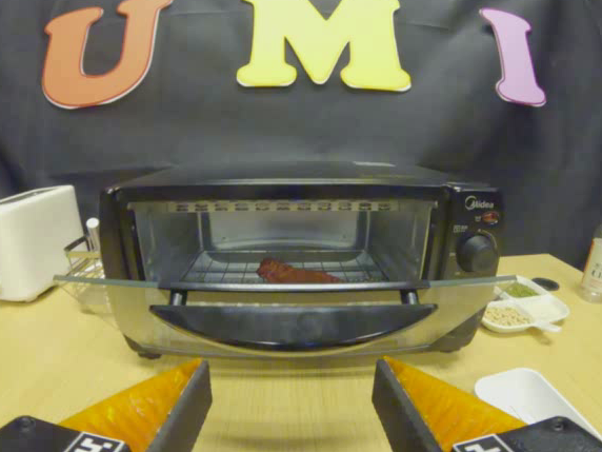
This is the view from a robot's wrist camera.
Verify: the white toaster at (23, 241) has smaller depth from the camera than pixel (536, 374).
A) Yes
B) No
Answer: B
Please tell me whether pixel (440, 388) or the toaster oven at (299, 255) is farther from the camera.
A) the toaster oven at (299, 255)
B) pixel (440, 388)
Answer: A
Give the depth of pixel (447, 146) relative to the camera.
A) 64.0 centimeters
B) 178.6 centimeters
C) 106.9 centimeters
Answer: A
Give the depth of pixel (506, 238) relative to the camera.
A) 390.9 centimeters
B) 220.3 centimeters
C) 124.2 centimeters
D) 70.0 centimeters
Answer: D
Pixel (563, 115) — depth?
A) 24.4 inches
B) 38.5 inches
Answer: A
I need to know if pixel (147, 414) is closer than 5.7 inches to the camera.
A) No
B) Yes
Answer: B
